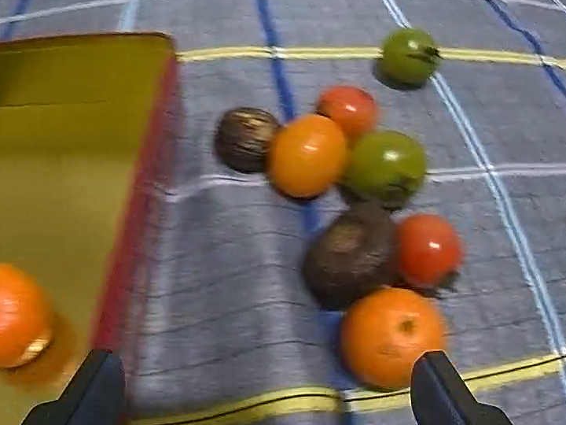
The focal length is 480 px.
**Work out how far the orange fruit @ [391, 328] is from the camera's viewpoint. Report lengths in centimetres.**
It's roughly 16.1 cm from the lens.

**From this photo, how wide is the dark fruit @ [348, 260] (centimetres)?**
4.0 cm

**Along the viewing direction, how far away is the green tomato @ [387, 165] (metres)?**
I'd say 0.205 m.

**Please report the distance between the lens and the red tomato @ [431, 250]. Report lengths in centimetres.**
Its depth is about 18.4 cm.

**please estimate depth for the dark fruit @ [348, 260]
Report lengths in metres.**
Estimated at 0.178 m.

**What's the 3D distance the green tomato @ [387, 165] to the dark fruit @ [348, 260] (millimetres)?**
It's about 53 mm.

